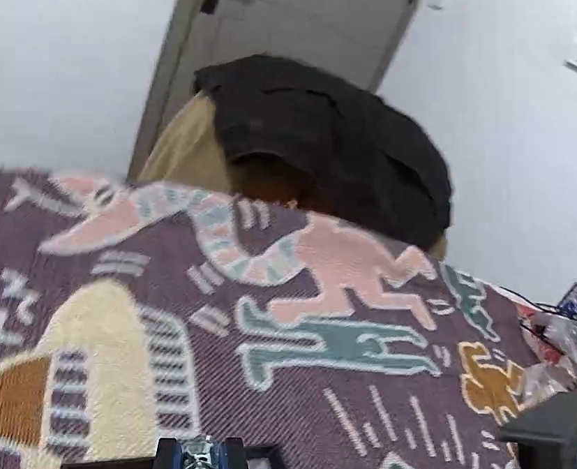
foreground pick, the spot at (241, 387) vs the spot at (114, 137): The spot at (241, 387)
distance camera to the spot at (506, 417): 40.7 centimetres
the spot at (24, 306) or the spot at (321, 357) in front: The spot at (24, 306)
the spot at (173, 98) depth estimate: 155.6 centimetres
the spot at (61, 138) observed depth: 147.3 centimetres
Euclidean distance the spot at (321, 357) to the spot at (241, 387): 8.8 centimetres
